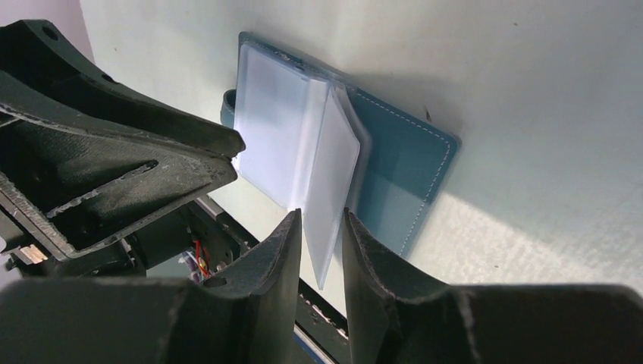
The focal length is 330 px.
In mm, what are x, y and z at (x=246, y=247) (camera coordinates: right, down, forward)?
(-77, 64, 321)

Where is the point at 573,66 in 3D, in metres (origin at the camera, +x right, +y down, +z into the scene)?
(0.083, -0.038, 0.107)

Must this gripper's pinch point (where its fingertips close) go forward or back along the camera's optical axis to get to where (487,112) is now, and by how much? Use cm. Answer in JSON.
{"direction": "back", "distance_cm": 1.9}

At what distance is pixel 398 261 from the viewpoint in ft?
0.30

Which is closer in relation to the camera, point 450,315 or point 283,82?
point 450,315

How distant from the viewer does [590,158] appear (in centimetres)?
11.2

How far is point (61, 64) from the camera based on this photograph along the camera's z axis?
16.4cm

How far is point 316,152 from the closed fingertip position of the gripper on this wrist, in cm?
5.9

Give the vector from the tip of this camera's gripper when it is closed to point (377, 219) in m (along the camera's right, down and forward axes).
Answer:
(0.032, 0.004, 0.037)

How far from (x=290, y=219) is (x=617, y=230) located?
11.8 cm

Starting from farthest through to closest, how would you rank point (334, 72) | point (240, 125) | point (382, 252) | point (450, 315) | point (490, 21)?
1. point (240, 125)
2. point (334, 72)
3. point (490, 21)
4. point (382, 252)
5. point (450, 315)

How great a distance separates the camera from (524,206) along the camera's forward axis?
0.13 metres

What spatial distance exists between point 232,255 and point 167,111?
0.19 meters

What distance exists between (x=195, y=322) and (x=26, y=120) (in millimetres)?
138

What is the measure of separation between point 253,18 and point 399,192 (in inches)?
5.58

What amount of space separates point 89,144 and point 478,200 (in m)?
0.17

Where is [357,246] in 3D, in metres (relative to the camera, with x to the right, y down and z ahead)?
(0.010, 0.020, 0.099)

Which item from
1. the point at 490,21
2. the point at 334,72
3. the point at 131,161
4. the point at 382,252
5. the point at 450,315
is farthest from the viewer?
the point at 334,72

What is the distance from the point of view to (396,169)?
0.17 m

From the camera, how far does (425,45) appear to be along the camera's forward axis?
0.14m

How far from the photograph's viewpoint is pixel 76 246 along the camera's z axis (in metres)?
0.15

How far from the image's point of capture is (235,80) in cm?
24.1

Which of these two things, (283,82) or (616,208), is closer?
(616,208)

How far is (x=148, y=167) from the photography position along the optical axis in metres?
0.15

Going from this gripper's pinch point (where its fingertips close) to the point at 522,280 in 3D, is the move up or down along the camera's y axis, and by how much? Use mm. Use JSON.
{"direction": "down", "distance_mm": 27}

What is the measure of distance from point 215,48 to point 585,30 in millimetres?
224

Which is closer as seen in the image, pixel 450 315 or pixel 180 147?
pixel 450 315
